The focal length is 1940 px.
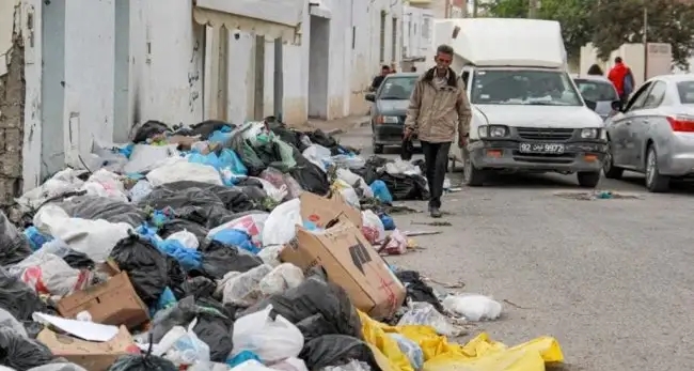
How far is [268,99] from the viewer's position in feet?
145

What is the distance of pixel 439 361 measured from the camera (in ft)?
33.3

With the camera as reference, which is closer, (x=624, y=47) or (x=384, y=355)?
(x=384, y=355)

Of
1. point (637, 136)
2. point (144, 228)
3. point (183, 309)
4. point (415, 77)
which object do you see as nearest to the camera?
point (183, 309)

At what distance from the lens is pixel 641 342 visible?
37.4 ft

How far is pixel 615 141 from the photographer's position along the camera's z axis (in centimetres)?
2902

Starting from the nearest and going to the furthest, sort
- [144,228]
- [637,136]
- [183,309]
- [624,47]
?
1. [183,309]
2. [144,228]
3. [637,136]
4. [624,47]

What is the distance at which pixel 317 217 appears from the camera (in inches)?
602

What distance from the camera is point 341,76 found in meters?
63.4

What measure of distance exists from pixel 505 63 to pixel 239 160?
885 cm

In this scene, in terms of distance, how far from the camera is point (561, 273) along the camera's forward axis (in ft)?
50.2

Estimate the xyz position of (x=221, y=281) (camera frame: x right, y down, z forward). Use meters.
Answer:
(-0.74, 0.57, 11.45)

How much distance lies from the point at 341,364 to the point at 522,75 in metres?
19.5

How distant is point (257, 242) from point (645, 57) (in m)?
52.3

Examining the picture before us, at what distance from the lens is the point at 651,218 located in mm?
21321

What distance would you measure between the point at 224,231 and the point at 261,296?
346 cm

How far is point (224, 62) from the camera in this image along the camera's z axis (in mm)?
36153

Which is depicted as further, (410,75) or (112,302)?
(410,75)

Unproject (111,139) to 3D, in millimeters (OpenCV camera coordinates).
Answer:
(-2908, -567, 23948)

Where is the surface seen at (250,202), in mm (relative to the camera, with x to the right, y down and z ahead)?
(-875, 155, 17549)

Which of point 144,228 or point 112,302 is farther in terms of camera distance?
point 144,228

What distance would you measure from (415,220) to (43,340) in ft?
39.5

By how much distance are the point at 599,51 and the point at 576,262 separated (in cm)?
6412
